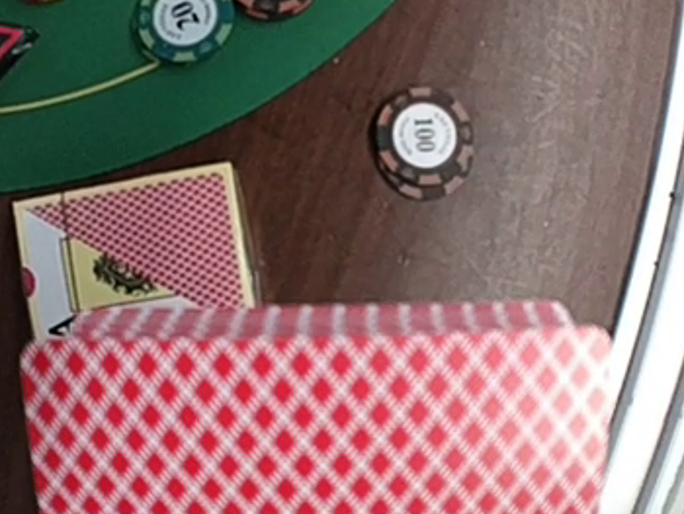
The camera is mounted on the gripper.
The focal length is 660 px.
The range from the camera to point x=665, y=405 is 27.7 centimeters.
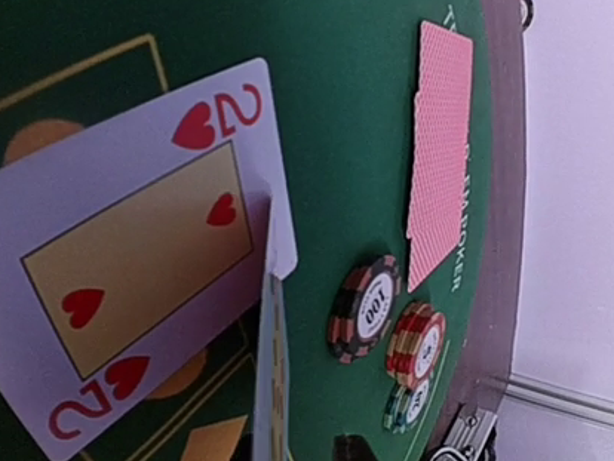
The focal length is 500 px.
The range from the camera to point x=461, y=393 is 40.1 centimeters.
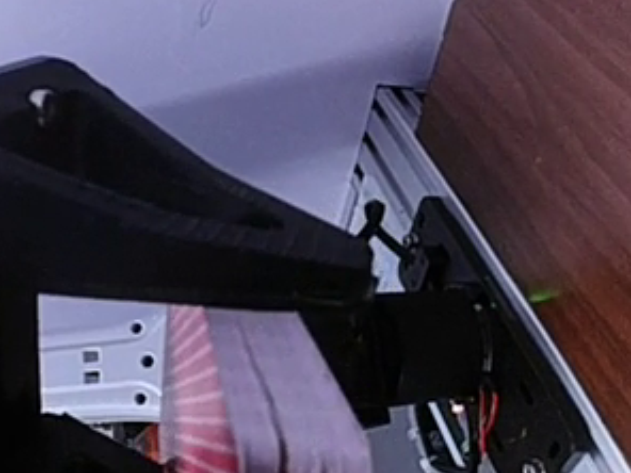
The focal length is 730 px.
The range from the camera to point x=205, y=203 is 12.0 centimeters.
